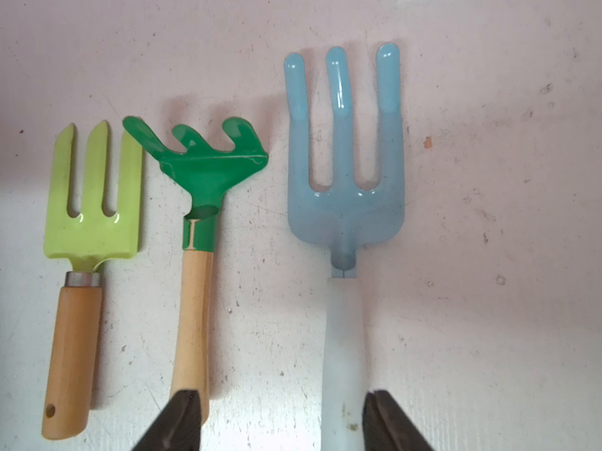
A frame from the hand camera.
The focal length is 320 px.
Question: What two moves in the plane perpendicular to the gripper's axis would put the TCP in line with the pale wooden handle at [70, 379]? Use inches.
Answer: left 5.1 inches; down 2.6 inches

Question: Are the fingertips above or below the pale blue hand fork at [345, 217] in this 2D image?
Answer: below

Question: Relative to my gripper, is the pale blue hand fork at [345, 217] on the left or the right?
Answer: right

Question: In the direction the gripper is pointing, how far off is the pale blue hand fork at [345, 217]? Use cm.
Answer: 9.4 centimetres

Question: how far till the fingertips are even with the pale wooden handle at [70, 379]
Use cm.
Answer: 6.4 centimetres

